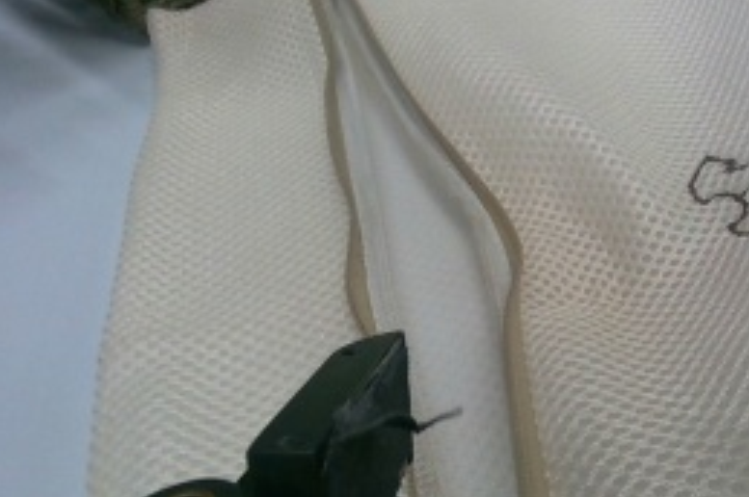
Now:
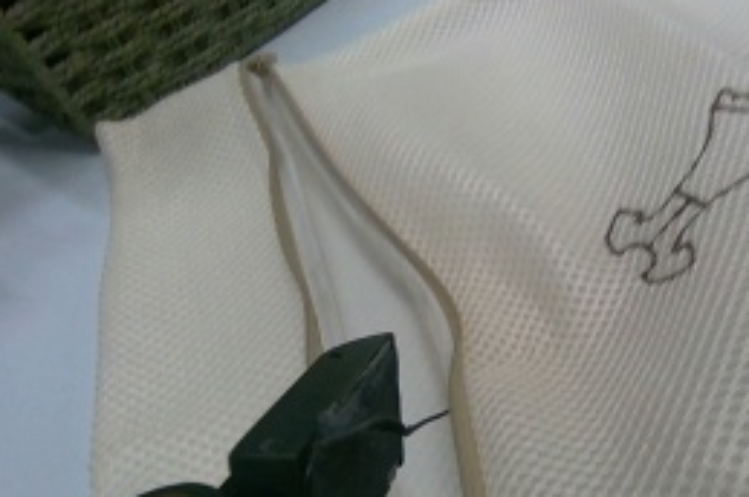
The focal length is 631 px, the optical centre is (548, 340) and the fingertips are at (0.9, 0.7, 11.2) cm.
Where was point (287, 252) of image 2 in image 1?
[337, 163]
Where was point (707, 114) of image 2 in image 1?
out of view
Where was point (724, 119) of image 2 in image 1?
out of view
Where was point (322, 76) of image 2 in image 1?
out of view
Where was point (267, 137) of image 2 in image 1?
[328, 42]
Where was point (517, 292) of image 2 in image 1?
[585, 230]
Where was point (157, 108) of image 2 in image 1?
[214, 2]
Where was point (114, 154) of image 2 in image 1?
[163, 44]
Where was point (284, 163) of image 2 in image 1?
[343, 71]
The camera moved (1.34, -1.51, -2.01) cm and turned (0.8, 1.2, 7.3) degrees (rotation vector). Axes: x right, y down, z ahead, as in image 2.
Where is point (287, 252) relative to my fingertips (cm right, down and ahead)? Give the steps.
Match in image 1: (337, 163)
Lens distortion: small
Corrected for the turn = (337, 163) rotated by (-0.8, -1.2, -7.3) degrees = (303, 200)
Disparity in y = 200 - 252 = -52 px
Pixels from centre = 200 - 340 = -140 px
Depth = (focal length * move down - pixels from centre * move ahead) / disparity = (631 * (-1.51) - (-140) * (-2.01)) / (-52) = (-952.81 - 281.4) / (-52) = -1234.21 / (-52) = 23.7 cm
Right of the camera = (x - centre x) * depth / focal length = (287 - 548) * 23.7 / 631 = -9.8 cm
Down from the camera = (y - centre y) * depth / focal length = (252 - 340) * 23.7 / 631 = -3.3 cm
From the fingertips = (right, down, depth) - fingertips = (-9.8, -3.3, 23.7) - (0.9, 0.7, 11.2) = (-10.7, -4.0, 12.5) cm
If I closed now, would that point be between the fingertips? no
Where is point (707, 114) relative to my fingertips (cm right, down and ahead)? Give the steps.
Match in image 1: out of view, so can't triangulate
Depth: about 21.4 cm
Right of the camera = (x - centre x) * depth / focal length = (707 - 548) * 21.4 / 631 = 5.4 cm
Down from the camera = (y - centre y) * depth / focal length = (114 - 340) * 21.4 / 631 = -7.7 cm
From the fingertips = (right, down, depth) - fingertips = (5.4, -7.7, 21.4) - (0.9, 0.7, 11.2) = (4.5, -8.4, 10.2) cm
If I closed now, would that point be between the fingertips? no
